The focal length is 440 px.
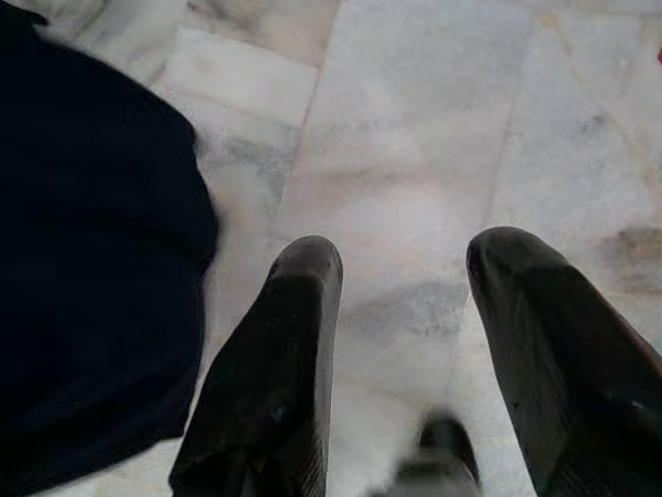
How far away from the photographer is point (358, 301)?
0.667 metres

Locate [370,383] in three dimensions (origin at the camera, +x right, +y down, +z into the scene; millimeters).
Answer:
(59, 198, 650)

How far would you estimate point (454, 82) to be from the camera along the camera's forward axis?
0.682 metres

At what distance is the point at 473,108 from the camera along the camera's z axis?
67.0 cm

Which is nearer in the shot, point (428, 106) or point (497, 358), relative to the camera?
point (497, 358)

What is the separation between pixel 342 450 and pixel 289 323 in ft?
2.135

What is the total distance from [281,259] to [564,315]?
51mm

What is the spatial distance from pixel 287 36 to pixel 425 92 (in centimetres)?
26.7

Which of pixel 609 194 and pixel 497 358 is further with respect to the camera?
pixel 609 194

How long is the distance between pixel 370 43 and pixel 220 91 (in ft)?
0.908

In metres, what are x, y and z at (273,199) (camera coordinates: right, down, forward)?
(-0.093, -0.079, 0.722)

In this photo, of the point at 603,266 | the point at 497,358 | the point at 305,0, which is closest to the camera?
the point at 497,358

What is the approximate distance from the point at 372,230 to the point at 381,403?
0.256 metres

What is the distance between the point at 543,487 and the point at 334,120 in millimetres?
693

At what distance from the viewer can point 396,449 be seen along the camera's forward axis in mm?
631

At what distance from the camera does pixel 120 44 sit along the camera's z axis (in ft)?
2.837

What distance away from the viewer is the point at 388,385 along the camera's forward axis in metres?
0.644

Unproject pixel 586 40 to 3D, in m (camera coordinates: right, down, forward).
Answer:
(0.385, -0.312, 0.648)

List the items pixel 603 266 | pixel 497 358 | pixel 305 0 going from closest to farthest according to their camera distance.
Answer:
pixel 497 358, pixel 603 266, pixel 305 0

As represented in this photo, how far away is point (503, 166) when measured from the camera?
65.0 cm

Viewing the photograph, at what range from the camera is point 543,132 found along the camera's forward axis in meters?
0.645

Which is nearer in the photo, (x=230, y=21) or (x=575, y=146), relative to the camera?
(x=575, y=146)

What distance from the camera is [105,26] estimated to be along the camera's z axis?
0.882m
